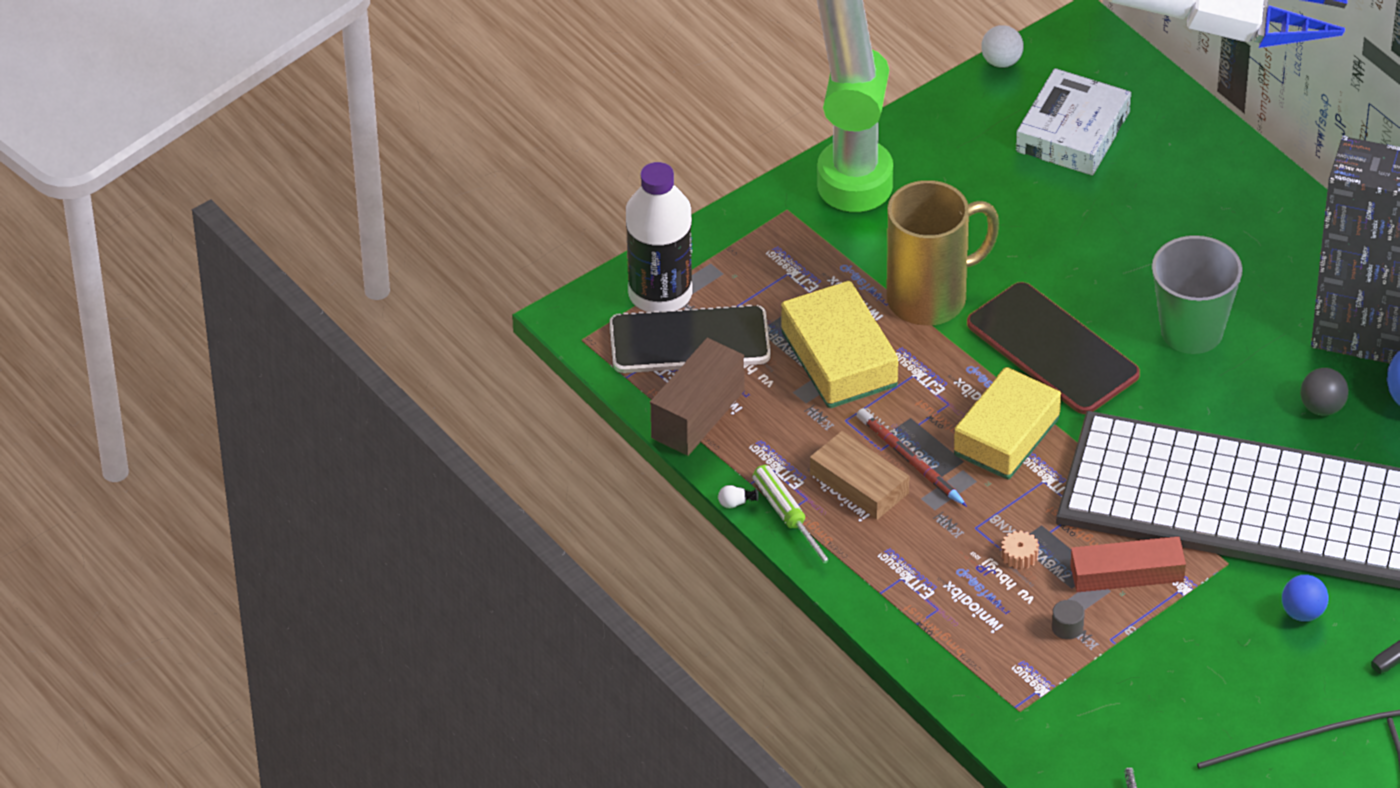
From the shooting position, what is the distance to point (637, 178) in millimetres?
5962

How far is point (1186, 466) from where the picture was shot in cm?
468.1

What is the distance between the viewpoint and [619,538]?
559.8 cm

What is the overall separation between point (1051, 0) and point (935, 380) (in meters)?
1.458

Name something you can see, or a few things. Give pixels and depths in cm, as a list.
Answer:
- ball [1304,598]: 455.4 cm
- sponge [839,344]: 475.6 cm

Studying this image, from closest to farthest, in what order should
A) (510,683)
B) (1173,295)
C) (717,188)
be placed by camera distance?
1. (510,683)
2. (1173,295)
3. (717,188)

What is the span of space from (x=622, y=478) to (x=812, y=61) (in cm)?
67.6

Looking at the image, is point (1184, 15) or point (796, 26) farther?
point (796, 26)

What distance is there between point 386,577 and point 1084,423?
660 mm

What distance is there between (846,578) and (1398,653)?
48.4 centimetres

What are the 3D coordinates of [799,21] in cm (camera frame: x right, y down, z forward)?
(11.6, -43.4, 613.3)

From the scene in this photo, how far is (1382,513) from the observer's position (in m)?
4.641

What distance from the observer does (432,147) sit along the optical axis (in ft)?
19.684

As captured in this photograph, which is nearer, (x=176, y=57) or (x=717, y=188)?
(x=176, y=57)

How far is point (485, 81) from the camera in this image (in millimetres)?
6071

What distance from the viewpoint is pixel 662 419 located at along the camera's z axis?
185.29 inches

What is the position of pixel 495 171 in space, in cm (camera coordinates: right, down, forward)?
(-23.2, -25.2, 597.2)

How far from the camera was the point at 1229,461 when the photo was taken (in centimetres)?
468.4
